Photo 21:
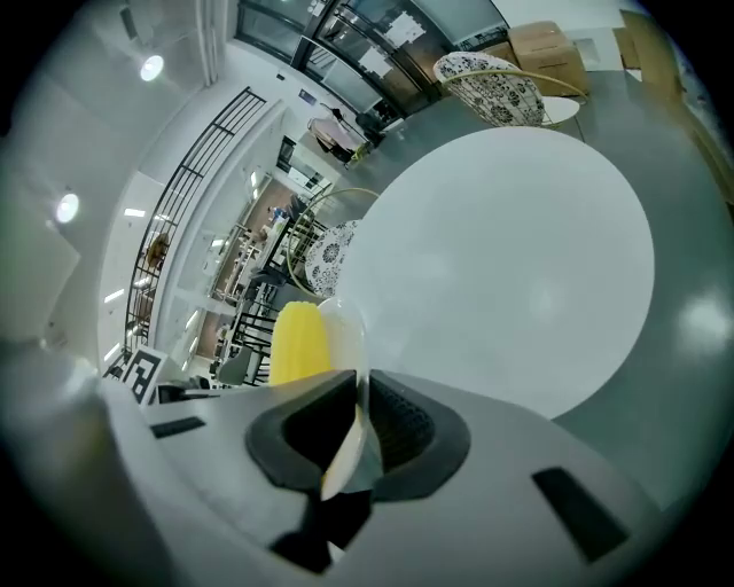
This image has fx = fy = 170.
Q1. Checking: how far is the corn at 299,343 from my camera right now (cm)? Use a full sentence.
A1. The depth of the corn at 299,343 is 14.7 cm.

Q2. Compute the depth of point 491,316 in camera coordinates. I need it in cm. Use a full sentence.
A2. Seen from the camera, point 491,316 lies at a depth of 14.6 cm.

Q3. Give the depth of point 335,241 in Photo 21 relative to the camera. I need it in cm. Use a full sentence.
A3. Point 335,241 in Photo 21 appears at a camera distance of 82.7 cm.

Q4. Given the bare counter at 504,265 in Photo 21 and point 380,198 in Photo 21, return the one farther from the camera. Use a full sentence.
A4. Out of the bare counter at 504,265 in Photo 21 and point 380,198 in Photo 21, the one further from the camera is point 380,198 in Photo 21.

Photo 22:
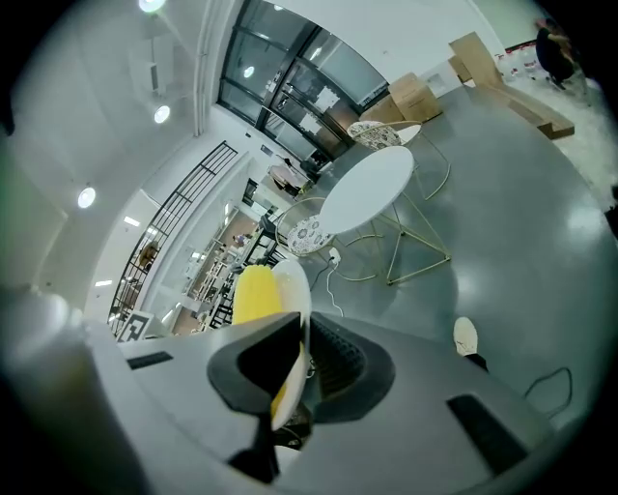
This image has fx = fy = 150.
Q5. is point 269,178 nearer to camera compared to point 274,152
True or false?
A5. False.

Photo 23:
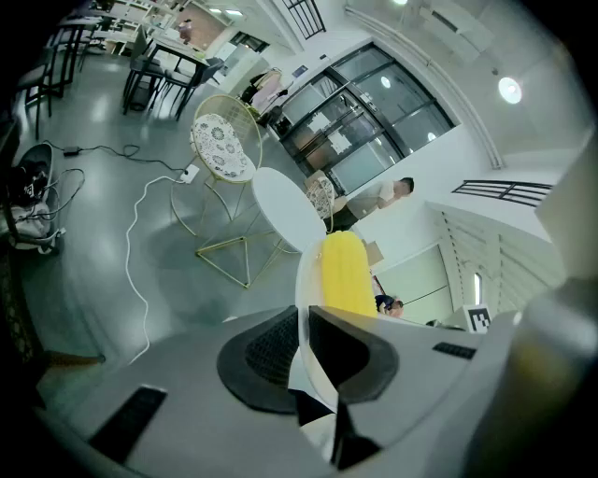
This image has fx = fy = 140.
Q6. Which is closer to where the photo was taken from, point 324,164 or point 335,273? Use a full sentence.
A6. Of point 324,164 and point 335,273, the one in front from the camera's view is point 335,273.

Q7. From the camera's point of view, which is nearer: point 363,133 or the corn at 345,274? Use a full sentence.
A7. Of point 363,133 and the corn at 345,274, the camera is closer to the corn at 345,274.

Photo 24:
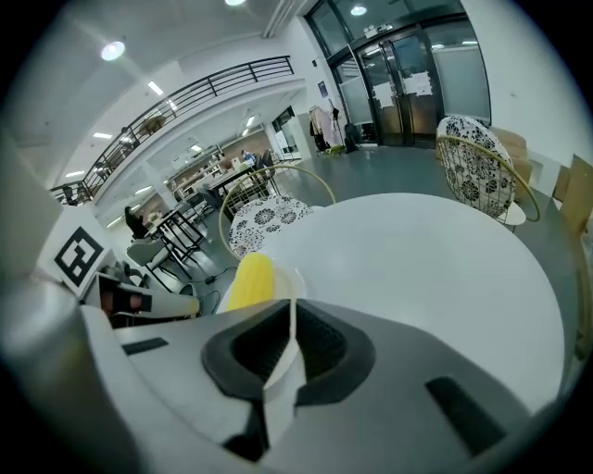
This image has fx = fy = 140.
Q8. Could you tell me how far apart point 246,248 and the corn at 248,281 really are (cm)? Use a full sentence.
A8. The straight-line distance between point 246,248 and the corn at 248,281 is 46.1 cm.

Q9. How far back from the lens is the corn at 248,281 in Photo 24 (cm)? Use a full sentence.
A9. Relative to the camera, the corn at 248,281 in Photo 24 sits at a depth of 14.4 cm.

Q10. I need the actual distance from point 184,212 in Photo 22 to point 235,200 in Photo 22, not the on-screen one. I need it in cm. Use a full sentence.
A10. A straight line from point 184,212 in Photo 22 to point 235,200 in Photo 22 would be 213.7 cm long.

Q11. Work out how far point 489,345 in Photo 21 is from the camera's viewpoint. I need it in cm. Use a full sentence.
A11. The distance from the camera to point 489,345 in Photo 21 is 13.6 cm.

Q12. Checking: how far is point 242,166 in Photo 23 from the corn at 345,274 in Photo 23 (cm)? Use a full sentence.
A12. The actual distance between point 242,166 in Photo 23 and the corn at 345,274 in Photo 23 is close to 92.0 cm.

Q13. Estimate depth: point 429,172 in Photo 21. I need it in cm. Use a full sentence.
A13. The distance between the lens and point 429,172 in Photo 21 is 30.6 cm.

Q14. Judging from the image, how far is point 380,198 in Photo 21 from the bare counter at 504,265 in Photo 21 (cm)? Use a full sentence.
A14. The straight-line distance between point 380,198 in Photo 21 and the bare counter at 504,265 in Photo 21 is 34.5 cm.

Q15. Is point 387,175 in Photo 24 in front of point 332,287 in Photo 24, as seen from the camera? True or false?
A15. False.

